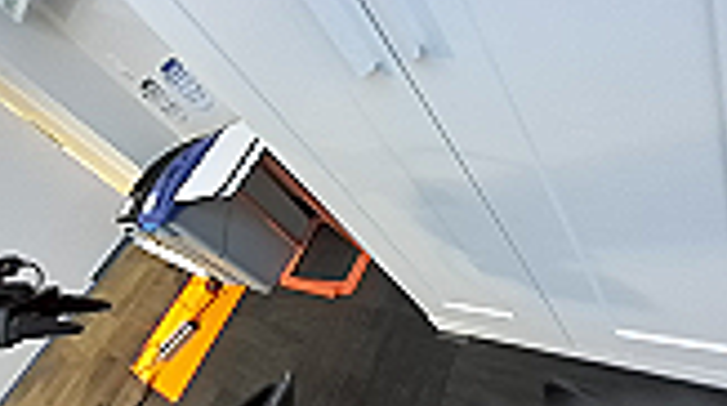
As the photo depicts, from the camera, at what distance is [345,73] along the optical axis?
21.66 inches

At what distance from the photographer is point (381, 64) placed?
1.680 ft

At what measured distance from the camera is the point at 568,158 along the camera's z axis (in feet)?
1.635

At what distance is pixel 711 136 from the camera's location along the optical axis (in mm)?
392

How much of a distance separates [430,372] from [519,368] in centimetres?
25.0

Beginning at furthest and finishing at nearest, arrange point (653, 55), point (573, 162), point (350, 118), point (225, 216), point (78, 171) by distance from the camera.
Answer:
point (78, 171)
point (225, 216)
point (350, 118)
point (573, 162)
point (653, 55)

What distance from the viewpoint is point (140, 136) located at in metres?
1.830

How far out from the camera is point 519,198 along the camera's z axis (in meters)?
0.603

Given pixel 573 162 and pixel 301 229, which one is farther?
pixel 301 229

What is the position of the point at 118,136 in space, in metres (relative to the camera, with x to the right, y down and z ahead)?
(-1.130, -0.308, 1.764)

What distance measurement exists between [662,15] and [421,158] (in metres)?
0.347

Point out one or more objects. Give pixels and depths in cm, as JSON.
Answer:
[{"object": "wardrobe", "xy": [528, 162], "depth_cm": 53.5}]

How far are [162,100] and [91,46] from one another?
332 mm

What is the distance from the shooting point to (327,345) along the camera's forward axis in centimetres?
139.8

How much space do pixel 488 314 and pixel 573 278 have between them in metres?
0.338

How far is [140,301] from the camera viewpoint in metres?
2.435

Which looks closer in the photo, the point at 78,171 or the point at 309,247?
the point at 309,247

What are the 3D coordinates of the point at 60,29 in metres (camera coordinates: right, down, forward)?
(-1.260, -0.724, 1.587)
